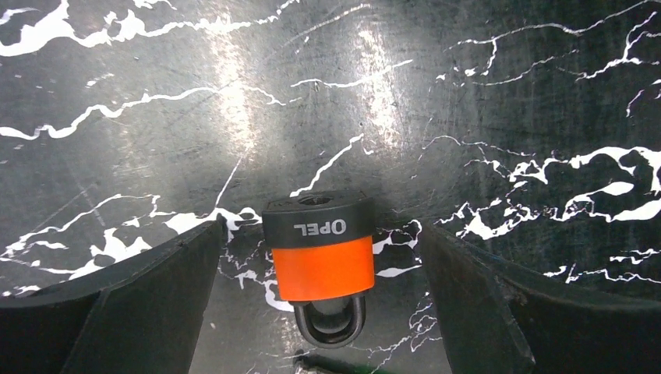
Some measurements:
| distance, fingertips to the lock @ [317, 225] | 20mm. |
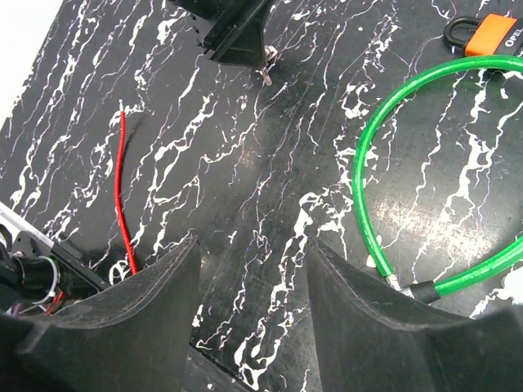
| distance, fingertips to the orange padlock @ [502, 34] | 341mm. |
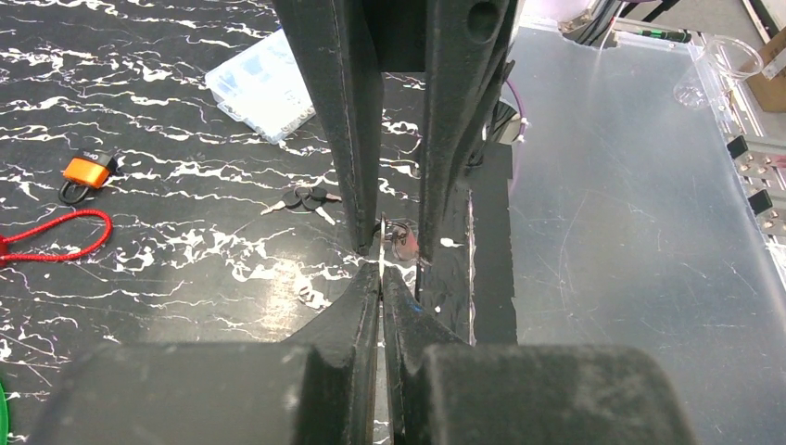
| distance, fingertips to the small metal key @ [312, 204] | 381mm. |
